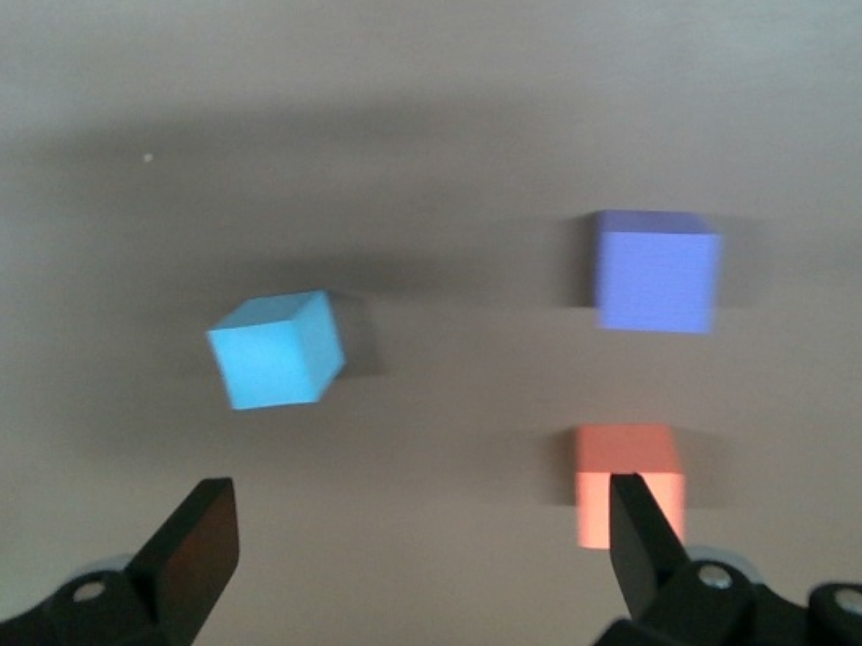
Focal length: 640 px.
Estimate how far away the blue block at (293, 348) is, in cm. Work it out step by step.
True size ≈ 8.6 cm
Edges: (215, 358), (339, 343)
Size in pixels = √((339 − 215)² + (358 − 343)²) = 125 px
Distance = focal length × true size ÷ size in pixels = 640 × 8.6 ÷ 125 = 44.0 cm
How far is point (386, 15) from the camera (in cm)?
39.8
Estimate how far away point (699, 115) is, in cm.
38.9
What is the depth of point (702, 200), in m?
0.40
